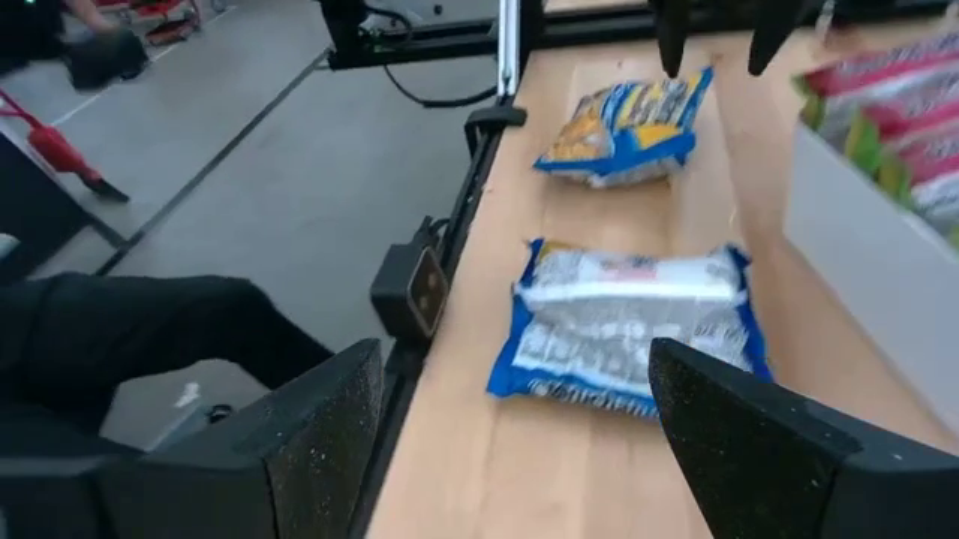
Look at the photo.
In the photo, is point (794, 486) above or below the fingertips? below
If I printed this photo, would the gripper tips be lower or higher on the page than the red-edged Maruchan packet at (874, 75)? lower
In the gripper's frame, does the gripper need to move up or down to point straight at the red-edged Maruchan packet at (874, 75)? up
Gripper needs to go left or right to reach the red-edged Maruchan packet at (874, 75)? right
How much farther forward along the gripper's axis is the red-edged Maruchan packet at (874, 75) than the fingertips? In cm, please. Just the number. 16.8
